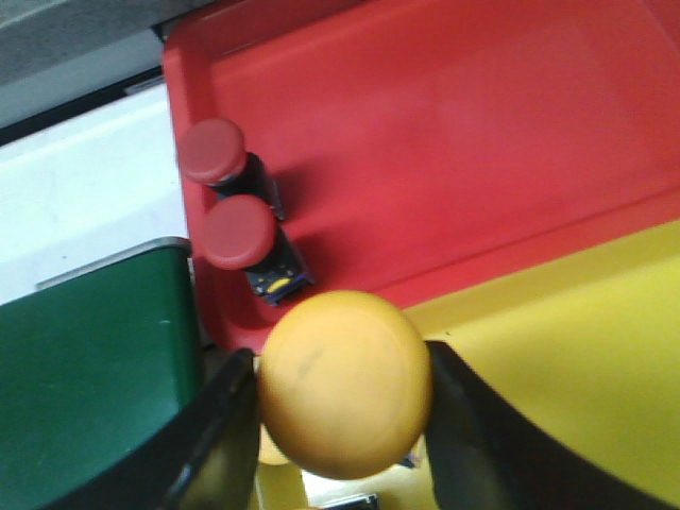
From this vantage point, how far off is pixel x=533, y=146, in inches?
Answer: 12.2 inches.
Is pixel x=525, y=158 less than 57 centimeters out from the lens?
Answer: Yes.
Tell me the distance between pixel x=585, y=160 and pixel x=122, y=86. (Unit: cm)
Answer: 33.5 centimeters.
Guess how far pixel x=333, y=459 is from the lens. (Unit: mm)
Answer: 95 millimeters.
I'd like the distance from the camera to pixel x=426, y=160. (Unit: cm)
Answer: 32.3 centimeters.
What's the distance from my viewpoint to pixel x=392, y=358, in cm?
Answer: 10.0 centimeters.
